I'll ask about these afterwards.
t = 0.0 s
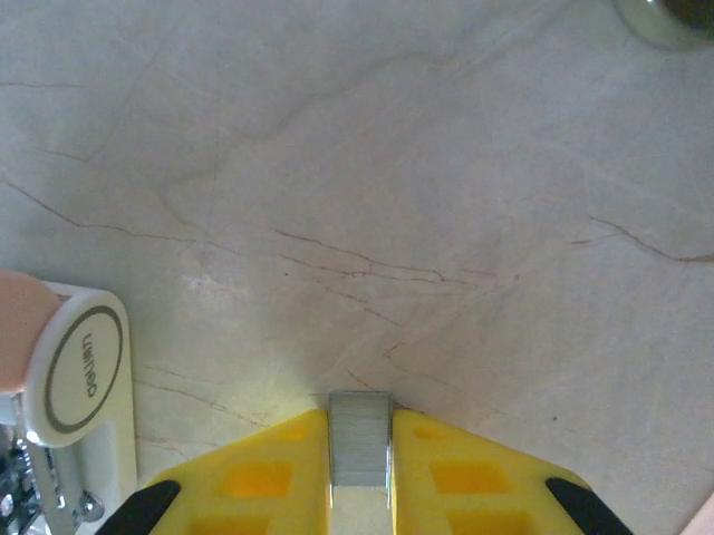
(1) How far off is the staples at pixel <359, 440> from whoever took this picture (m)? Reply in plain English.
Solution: The camera is 0.093 metres from the staples at pixel <359, 440>.
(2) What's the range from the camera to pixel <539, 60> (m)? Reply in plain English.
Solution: Its depth is about 0.065 metres.
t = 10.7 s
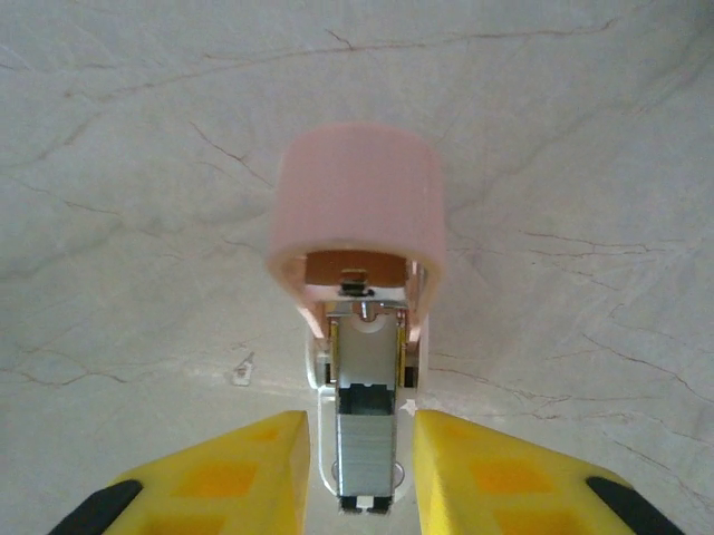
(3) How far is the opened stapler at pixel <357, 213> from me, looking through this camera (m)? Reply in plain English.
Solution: Looks like 0.048 metres.
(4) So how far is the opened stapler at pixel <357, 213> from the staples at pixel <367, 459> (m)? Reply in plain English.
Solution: Estimated: 0.081 metres.
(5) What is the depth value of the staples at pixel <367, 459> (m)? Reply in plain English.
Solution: The depth is 0.109 metres.
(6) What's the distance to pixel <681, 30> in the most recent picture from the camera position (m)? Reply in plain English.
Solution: 0.101 metres.
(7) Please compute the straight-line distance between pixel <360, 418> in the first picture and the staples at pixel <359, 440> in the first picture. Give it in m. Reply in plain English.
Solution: Estimated: 0.006 metres.
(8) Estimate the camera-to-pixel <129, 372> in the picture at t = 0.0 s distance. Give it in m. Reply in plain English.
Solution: 0.089 metres, roughly.
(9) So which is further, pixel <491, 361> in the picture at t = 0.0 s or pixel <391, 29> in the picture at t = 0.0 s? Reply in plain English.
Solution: It would be pixel <491, 361> in the picture at t = 0.0 s.
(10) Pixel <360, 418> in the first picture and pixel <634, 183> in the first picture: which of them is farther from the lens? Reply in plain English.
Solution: Pixel <360, 418> in the first picture is more distant.
